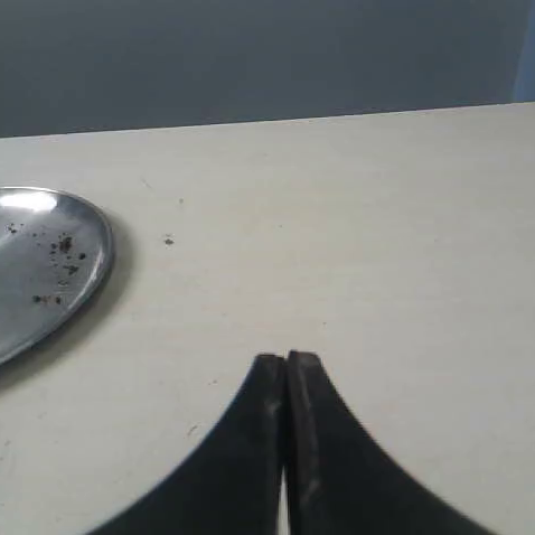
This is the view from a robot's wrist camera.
fingers to the plate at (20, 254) forward along the gripper's pointing direction: 324 mm
lateral move to align with the plate: 216 mm to the left
